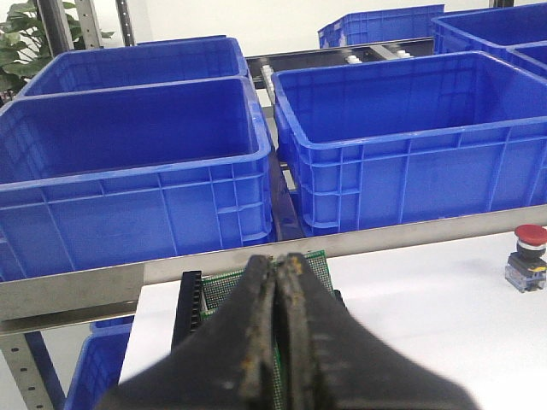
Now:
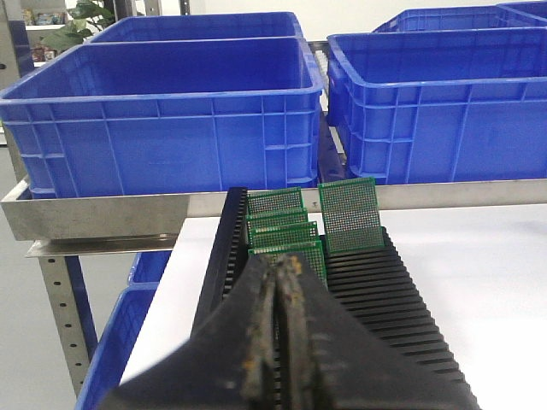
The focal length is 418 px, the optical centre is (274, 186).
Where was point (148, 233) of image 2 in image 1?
[104, 303]
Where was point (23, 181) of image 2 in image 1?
out of view
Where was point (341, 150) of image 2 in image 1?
[294, 191]
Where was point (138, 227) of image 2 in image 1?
[94, 299]
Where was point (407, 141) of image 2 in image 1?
[354, 192]
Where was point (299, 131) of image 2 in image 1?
[250, 193]
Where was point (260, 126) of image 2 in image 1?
[210, 193]
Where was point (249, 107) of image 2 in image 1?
[196, 176]
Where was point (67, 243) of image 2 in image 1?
[19, 320]
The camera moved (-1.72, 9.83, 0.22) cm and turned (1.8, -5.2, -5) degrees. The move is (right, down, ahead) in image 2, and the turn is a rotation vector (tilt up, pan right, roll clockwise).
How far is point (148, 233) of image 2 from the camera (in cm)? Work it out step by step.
Match in image 1: (104, 303)
Lens distortion: small
Corrected for the turn = (104, 303) rotated by (-1.8, 5.2, 5) degrees = (136, 300)
Parallax in y = 300 - 233 = 67 px
Pixels from centre = 300 - 186 = 114 px
Depth = (focal length · move down - pixels from centre · move ahead) / parallax = (418 · 9.83 - 114 · 0.22) / 67 = (4108.94 - 25.08) / 67 = 4083.86 / 67 = 61.0 cm
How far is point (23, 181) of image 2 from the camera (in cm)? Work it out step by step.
Match in image 1: out of view, so can't triangulate
Estimated depth ≈ 63.9 cm
